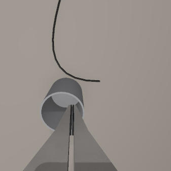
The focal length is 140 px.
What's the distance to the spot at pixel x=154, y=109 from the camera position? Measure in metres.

0.363 metres.

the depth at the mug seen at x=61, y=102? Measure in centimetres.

33.8 centimetres.

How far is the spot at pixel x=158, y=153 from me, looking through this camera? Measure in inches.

15.8 inches.

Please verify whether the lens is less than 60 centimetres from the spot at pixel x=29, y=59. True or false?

True.

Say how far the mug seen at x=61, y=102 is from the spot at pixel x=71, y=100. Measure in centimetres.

2.6 centimetres.

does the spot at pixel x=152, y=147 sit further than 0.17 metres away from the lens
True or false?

True.

